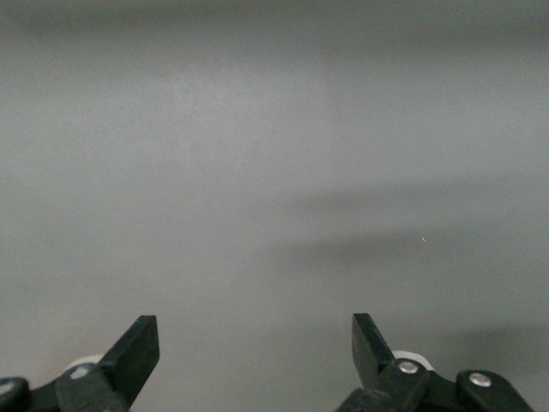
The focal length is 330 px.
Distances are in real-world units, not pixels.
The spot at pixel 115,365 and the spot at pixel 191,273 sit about 16.6 inches from each other.
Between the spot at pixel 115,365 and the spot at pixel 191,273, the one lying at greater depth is the spot at pixel 191,273.
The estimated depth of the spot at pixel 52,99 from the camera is 18.6 inches.
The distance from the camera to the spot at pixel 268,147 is 19.1 inches.
